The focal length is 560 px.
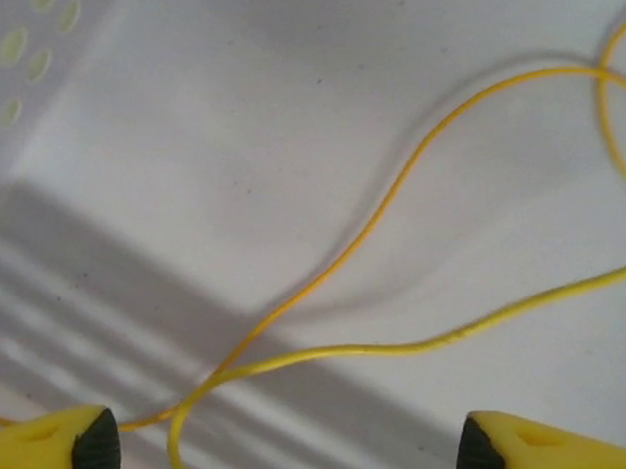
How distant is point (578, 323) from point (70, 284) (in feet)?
0.511

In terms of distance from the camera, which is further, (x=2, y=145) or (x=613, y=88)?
(x=613, y=88)

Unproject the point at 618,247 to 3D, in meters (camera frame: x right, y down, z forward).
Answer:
(0.096, 0.004, 0.179)

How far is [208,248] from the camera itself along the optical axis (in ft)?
0.535

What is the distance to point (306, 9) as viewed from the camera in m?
0.164

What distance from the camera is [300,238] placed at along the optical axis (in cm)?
16.6

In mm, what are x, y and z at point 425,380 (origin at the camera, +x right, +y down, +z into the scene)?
(34, 45, 173)

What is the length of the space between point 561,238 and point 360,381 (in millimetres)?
76

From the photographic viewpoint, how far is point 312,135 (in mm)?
166

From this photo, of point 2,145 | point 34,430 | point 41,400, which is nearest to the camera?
point 34,430

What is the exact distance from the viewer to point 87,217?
0.158m

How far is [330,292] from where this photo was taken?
16.8cm

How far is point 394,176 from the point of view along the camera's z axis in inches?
6.66

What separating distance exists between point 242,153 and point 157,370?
0.226ft

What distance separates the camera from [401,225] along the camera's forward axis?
0.170 m

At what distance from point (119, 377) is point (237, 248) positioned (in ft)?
0.170

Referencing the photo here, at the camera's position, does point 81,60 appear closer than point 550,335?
Yes

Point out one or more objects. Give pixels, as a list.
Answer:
- thin yellow cable (378, 349)
